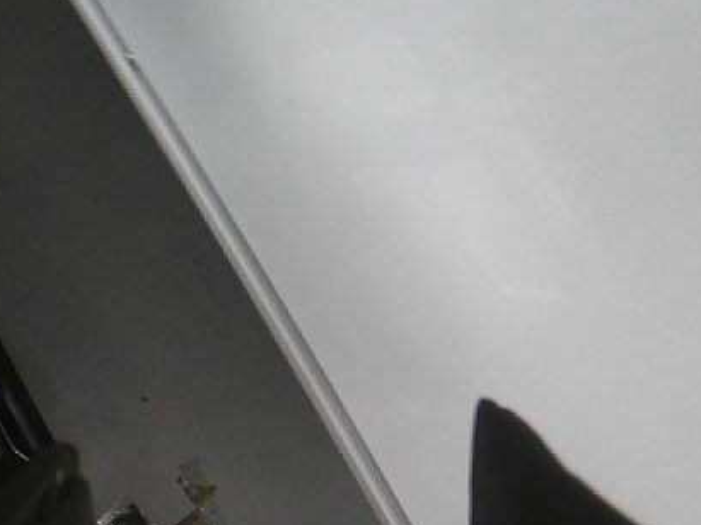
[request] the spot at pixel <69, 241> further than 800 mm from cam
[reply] Yes.
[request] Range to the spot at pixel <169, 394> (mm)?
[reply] 1054
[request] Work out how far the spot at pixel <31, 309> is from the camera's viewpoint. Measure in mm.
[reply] 1038
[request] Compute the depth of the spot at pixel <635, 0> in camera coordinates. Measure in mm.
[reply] 279
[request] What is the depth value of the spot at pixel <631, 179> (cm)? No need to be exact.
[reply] 30
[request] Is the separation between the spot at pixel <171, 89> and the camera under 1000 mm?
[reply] Yes.
